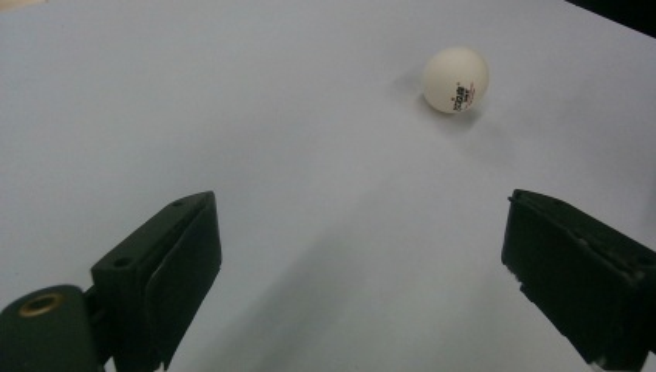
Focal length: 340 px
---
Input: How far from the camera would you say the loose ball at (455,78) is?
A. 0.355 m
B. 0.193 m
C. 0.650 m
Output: B
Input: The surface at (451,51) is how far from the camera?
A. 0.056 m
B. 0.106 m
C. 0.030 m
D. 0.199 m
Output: D
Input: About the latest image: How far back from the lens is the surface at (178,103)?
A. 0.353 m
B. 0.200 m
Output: B
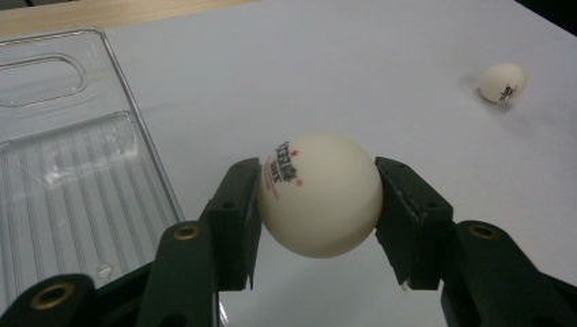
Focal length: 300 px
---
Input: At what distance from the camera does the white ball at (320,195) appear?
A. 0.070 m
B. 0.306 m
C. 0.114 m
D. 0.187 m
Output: A
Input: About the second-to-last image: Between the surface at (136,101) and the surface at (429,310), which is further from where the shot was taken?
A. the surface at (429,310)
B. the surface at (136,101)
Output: B
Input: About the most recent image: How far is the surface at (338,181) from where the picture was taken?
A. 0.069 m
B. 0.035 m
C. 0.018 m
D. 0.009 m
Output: A
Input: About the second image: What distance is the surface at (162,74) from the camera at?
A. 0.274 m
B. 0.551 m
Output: A
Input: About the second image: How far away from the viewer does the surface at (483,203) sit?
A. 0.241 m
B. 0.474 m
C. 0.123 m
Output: A
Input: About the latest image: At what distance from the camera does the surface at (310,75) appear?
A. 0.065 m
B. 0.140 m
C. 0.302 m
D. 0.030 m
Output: C
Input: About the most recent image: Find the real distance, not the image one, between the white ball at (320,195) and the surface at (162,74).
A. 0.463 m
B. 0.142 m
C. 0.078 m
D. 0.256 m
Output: D
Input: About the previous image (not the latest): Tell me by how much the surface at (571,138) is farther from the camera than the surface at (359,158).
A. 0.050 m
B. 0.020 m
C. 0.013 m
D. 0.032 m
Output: D
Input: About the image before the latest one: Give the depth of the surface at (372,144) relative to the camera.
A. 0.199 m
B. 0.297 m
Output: A
